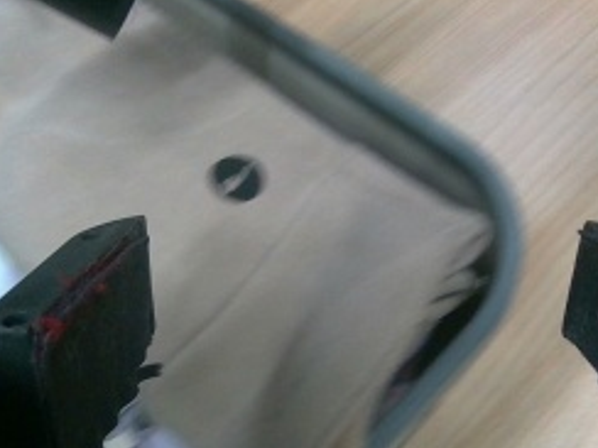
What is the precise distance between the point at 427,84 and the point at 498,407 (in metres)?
0.152

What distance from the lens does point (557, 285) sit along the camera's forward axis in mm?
202

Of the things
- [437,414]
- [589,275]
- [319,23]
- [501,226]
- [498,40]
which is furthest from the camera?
[319,23]

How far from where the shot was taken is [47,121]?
171 millimetres

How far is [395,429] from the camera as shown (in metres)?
0.119

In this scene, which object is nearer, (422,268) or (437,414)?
(422,268)

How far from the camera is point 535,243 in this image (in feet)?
0.691

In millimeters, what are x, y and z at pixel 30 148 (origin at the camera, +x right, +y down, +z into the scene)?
(-85, -24, 169)

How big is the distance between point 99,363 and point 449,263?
8.6cm

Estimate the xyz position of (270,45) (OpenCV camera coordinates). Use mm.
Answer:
(-9, -60, 179)

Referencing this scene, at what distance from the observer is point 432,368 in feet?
0.385

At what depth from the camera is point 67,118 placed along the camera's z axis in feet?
0.560

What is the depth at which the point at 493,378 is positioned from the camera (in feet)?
0.632

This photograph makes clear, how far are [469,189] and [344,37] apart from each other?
17.4 cm

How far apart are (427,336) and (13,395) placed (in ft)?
0.297

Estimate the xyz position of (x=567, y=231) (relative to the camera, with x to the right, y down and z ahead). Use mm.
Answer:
(108, 3, 210)

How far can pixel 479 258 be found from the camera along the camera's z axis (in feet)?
0.425

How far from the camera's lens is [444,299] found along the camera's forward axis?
5.04 inches

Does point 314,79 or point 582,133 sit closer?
point 314,79

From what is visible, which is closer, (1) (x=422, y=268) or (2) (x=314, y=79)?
(1) (x=422, y=268)

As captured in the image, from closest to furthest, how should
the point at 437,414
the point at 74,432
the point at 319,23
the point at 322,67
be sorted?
the point at 74,432 → the point at 322,67 → the point at 437,414 → the point at 319,23

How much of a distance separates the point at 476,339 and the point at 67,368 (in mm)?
86

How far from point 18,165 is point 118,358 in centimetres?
11.1
